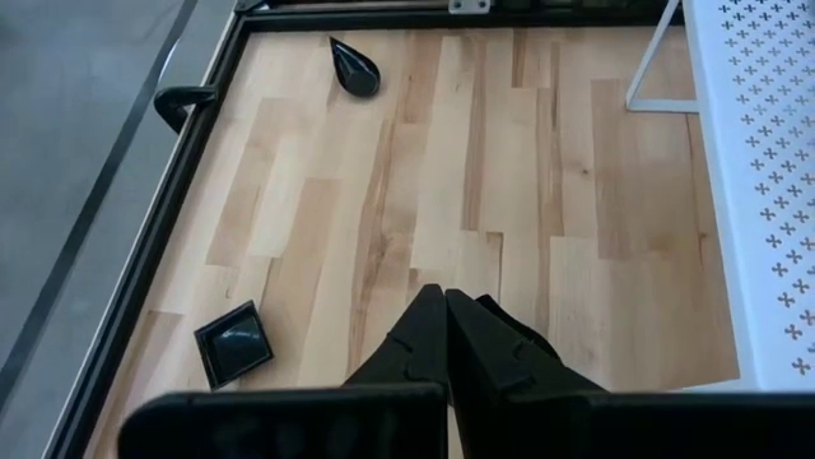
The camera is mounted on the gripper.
If I pad the canvas so the black square mini plate at pixel (233, 343) ends up centred, which side needs the extra padding, right or left?
Left
For the slowest grab of the black square mini plate at pixel (233, 343), should the gripper parked at the left or right edge of the picture be used?
Right
